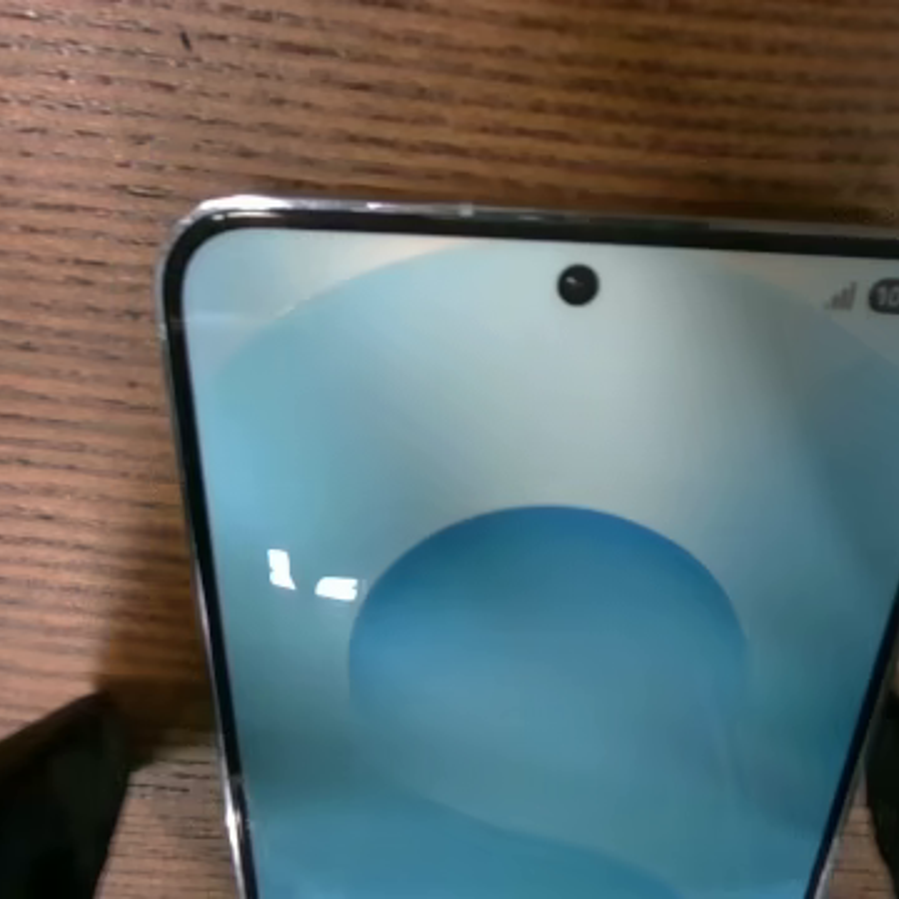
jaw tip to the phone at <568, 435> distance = 4.2 cm
